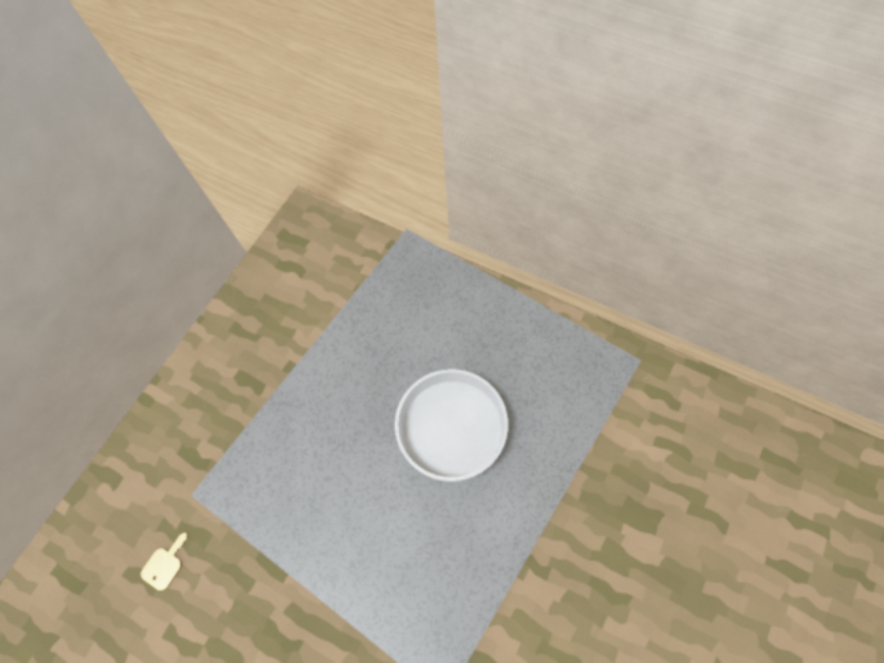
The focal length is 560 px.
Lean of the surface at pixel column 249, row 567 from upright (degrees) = 90°
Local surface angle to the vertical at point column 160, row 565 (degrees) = 90°
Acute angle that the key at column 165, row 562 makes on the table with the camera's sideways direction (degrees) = 61°
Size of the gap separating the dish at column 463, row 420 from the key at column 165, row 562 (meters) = 0.199 m
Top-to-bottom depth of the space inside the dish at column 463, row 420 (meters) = 0.022 m
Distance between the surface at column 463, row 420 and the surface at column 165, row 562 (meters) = 0.281 m
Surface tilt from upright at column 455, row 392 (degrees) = 90°
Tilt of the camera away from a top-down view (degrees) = 23°
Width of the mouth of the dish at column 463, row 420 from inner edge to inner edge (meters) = 0.093 m
